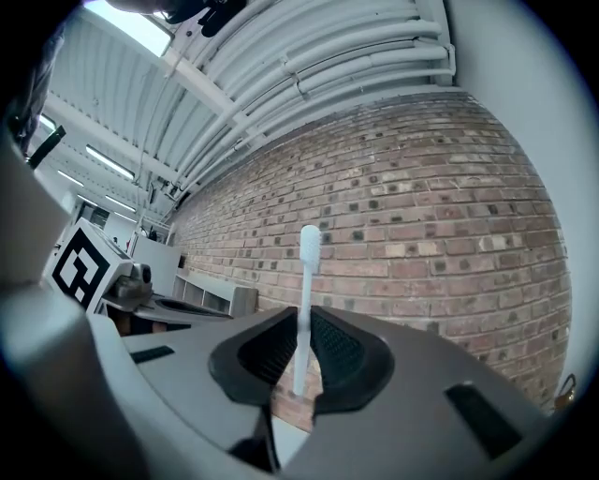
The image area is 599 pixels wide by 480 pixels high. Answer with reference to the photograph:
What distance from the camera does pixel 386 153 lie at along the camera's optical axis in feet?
1.724

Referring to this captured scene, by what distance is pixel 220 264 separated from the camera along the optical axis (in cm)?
85.7

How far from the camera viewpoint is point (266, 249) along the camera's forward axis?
683mm

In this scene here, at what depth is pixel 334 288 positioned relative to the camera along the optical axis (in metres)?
0.462

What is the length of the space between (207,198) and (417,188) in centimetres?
193.8

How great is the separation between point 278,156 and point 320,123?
392 mm

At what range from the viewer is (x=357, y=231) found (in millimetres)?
488

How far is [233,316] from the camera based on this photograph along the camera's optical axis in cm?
48.8

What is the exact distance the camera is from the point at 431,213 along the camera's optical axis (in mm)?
372

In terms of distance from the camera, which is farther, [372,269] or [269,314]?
[372,269]

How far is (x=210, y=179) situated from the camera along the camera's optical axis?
1698 mm

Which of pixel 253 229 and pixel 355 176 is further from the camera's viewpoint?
pixel 253 229

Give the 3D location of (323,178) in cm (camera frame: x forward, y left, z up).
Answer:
(65.3, -9.4, 29.0)

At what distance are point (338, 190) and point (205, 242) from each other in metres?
1.157

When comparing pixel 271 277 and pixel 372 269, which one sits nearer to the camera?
pixel 372 269

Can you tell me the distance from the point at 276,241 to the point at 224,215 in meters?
0.685

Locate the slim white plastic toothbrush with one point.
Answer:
(306, 282)

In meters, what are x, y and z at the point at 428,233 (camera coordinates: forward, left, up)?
(0.364, -0.391, 0.015)
